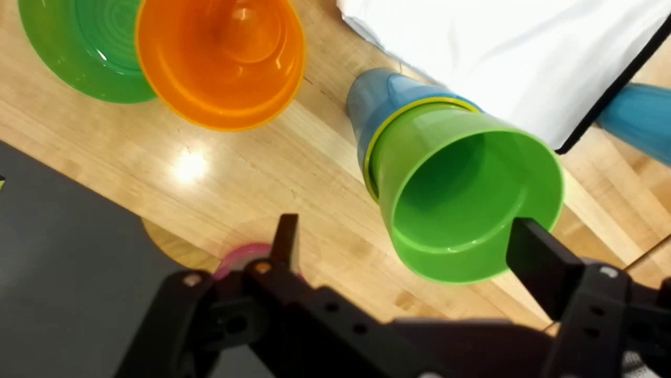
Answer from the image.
Prompt: Which has more distance from the camera: the pink bowl located at column 239, row 255 or the green cup located at column 472, row 210?
Response: the pink bowl

Prompt: is pixel column 19, row 80 behind pixel column 74, row 223 depth-wise
True or false?
Response: false

Prompt: What is the range offset of pixel column 192, row 251 behind pixel column 309, row 71?
Response: approximately 45.5 centimeters

